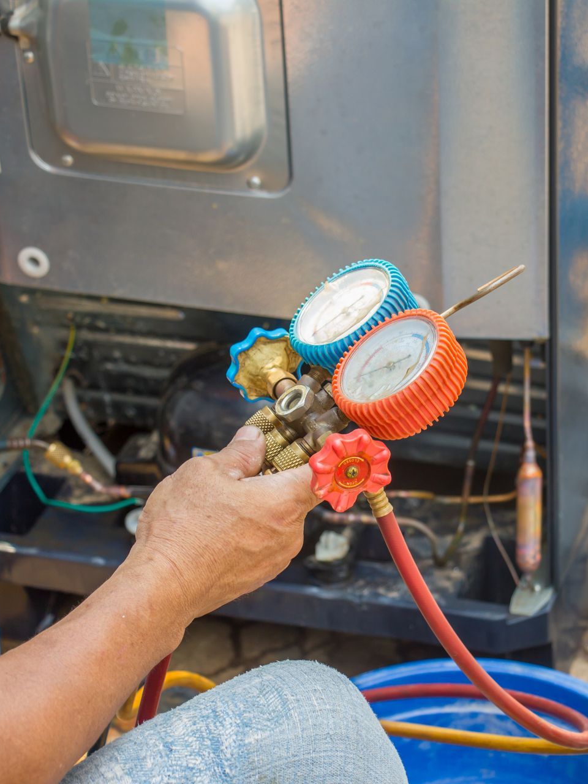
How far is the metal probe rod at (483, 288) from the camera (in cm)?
186.4
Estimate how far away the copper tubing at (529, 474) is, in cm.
230.2
